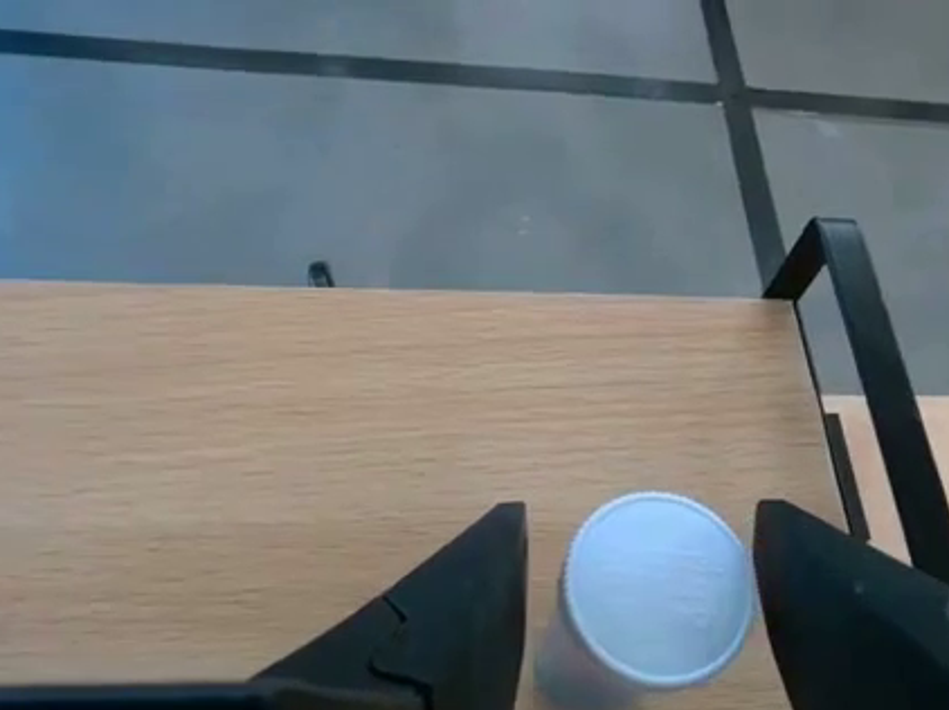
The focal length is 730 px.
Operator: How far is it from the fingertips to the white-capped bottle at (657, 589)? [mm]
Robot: 18 mm in a straight line.
